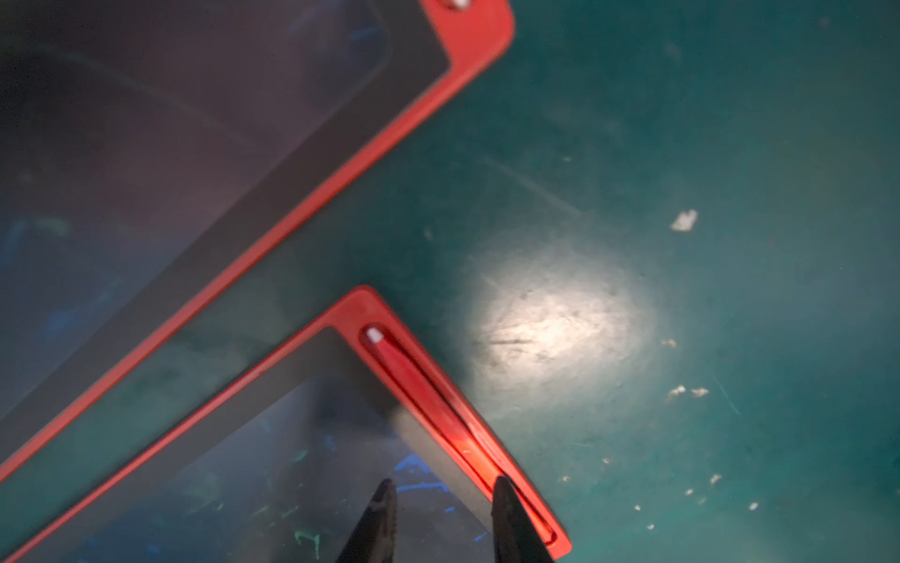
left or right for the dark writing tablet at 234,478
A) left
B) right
A
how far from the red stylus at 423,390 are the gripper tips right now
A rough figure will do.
3 cm
